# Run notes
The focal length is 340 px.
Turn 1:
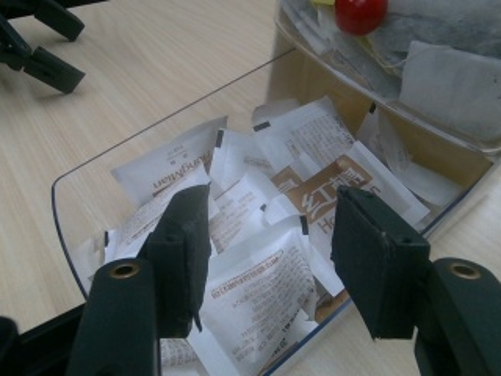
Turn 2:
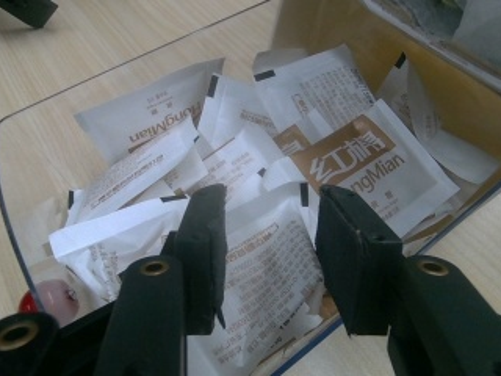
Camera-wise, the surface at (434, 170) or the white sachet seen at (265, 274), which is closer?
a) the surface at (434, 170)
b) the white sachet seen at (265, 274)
b) the white sachet seen at (265, 274)
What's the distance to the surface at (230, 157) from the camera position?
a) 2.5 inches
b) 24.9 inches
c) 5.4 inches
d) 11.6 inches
c) 5.4 inches
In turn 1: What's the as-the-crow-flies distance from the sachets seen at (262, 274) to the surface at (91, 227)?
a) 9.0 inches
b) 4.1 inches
b) 4.1 inches
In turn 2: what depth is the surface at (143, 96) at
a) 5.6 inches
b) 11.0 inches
a) 5.6 inches
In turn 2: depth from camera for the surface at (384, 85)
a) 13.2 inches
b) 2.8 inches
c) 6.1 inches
c) 6.1 inches
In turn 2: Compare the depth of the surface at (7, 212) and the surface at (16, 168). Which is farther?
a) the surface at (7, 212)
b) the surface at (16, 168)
b) the surface at (16, 168)
